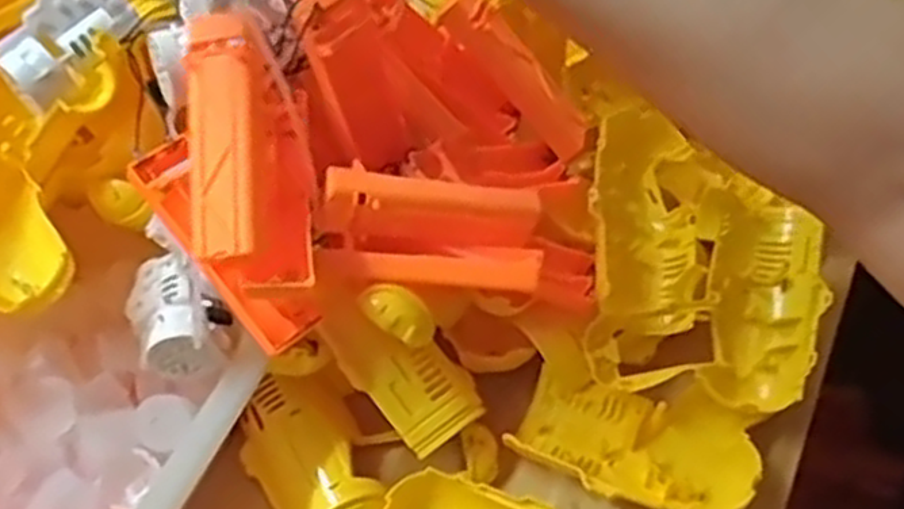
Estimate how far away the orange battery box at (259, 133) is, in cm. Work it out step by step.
Edge pixels: (246, 17), (259, 286)
Real size ~ 12.2 cm
Size in pixels = sqrt((259 - 246)**2 + (286 - 17)**2) = 269 px
Focal length ~ 940 px
Distance = focal length * real size / size in pixels = 940 * 12.2 / 269 = 42.6 cm
